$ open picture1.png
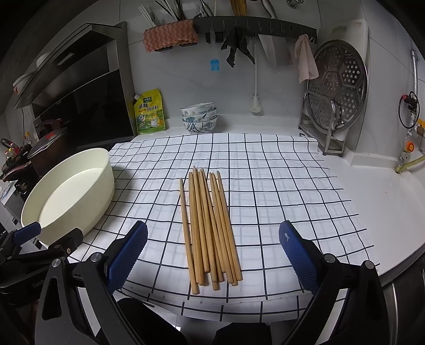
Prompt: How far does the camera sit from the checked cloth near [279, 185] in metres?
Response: 0.31m

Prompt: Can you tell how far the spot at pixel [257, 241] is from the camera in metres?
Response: 0.22m

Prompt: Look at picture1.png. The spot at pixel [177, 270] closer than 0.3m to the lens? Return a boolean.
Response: true

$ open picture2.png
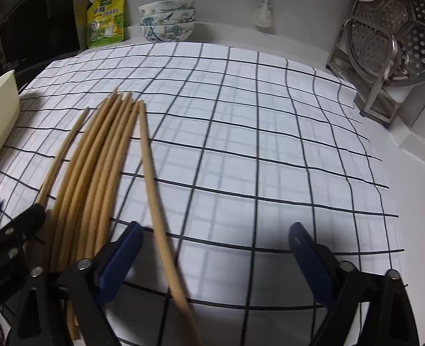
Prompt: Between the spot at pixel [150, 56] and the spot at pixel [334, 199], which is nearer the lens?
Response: the spot at pixel [334, 199]

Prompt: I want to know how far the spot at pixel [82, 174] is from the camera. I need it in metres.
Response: 0.13m

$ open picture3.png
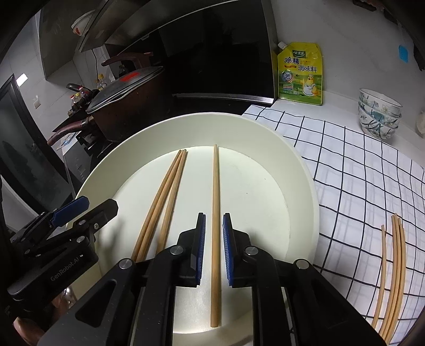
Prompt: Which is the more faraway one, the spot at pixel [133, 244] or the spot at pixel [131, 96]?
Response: the spot at pixel [131, 96]

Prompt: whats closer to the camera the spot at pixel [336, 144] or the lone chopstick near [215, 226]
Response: the lone chopstick near [215, 226]

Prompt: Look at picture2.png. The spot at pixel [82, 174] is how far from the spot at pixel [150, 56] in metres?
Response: 0.25m

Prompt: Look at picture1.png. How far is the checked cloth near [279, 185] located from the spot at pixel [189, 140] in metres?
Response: 0.29m

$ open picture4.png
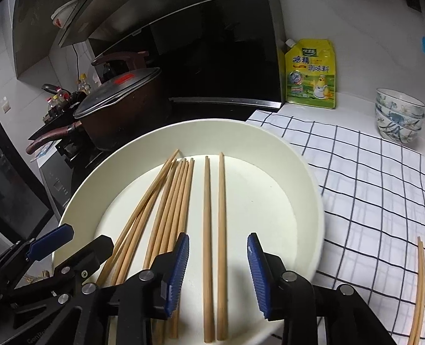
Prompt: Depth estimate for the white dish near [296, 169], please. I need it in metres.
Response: 0.18m

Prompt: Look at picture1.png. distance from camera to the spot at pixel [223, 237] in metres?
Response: 0.23m

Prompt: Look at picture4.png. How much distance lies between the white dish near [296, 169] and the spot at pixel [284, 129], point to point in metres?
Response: 0.19m

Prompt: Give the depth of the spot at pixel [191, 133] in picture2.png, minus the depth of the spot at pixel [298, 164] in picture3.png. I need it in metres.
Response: 0.04m

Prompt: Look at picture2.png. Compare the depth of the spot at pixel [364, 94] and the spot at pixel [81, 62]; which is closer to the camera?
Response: the spot at pixel [364, 94]

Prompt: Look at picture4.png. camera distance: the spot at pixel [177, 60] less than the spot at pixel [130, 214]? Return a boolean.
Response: false

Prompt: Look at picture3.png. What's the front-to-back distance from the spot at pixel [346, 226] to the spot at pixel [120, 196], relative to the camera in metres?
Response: 0.08m

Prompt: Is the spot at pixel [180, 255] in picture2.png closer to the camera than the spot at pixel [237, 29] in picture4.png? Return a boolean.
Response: true

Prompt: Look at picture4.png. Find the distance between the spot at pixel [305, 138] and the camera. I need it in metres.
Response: 0.31m

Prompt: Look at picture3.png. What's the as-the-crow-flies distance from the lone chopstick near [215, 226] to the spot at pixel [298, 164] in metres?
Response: 0.10m

